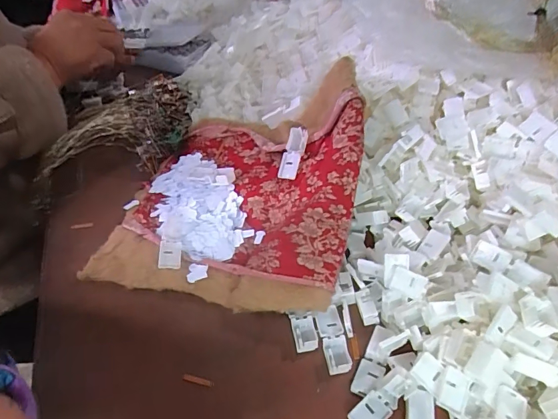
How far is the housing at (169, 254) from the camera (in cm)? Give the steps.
Edges: (169, 240), (169, 269)
True size ≈ 2.6 cm
Apparent size = 269 − 240 = 29 px
Focal length ≈ 430 px
Distance = focal length × true size / apparent size = 430 × 2.6 / 29 = 38.6 cm
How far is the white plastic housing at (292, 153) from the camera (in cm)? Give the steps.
Edges: (301, 127), (285, 179)
True size ≈ 5.6 cm
Apparent size = √((301 − 285)² + (179 − 127)²) = 54 px
Distance = focal length × true size / apparent size = 430 × 5.6 / 54 = 44.6 cm
